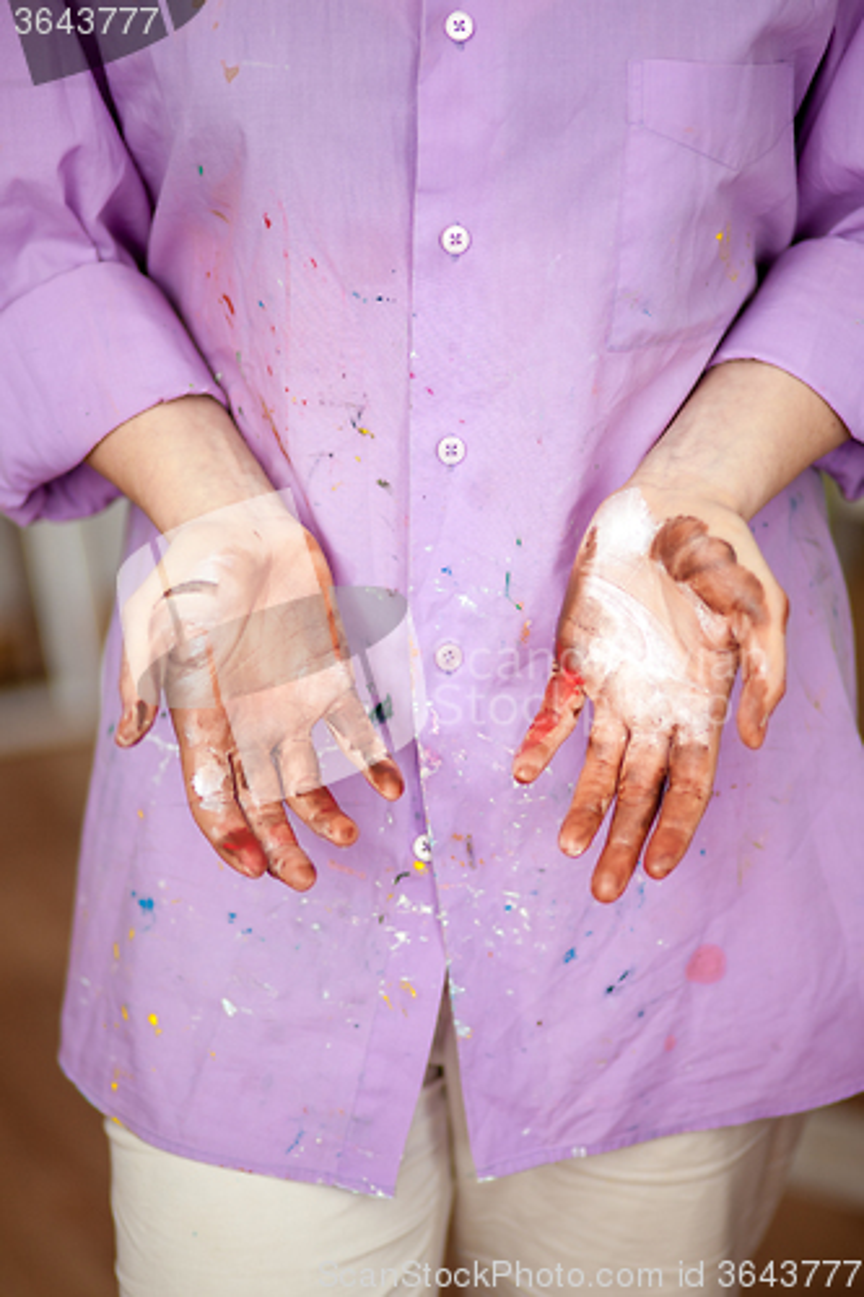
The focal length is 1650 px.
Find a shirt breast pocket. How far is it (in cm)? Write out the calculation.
Pixel: (701, 195)
Endpoints: (665, 341), (732, 66)
Apparent span = √((732 − 665)² + (341 − 66)²) = 283 px
Actual span ≈ 13.9 cm
Depth = focal length × actual span ÷ apparent span = 1650 × 13.9 ÷ 283 = 81.0 cm
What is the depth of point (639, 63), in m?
0.78
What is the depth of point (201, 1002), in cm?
84.8
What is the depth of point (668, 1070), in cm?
85.7
